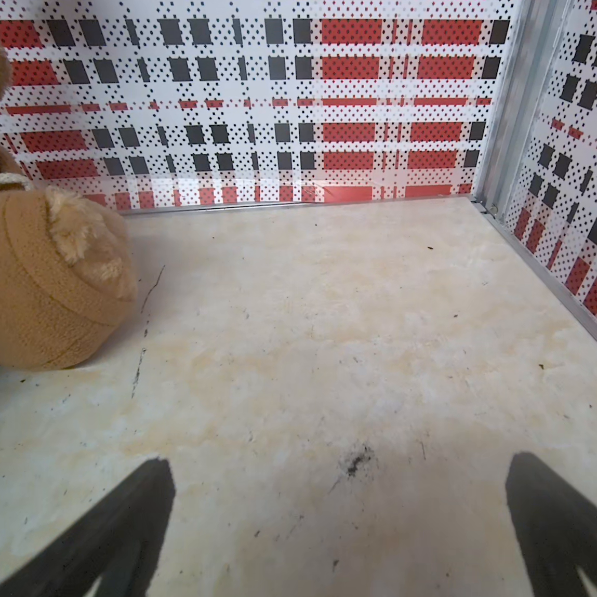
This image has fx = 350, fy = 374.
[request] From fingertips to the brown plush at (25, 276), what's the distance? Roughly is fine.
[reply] The brown plush at (25, 276) is 0.22m away.
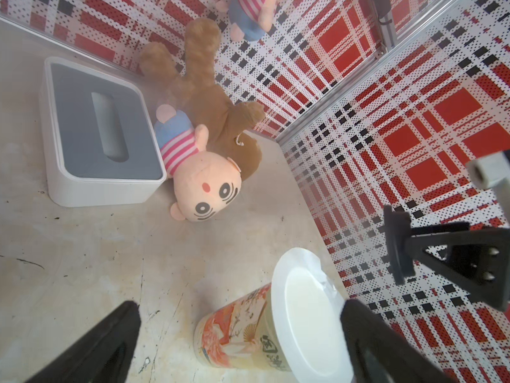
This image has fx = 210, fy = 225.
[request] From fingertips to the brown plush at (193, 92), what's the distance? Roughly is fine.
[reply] The brown plush at (193, 92) is 0.35m away.
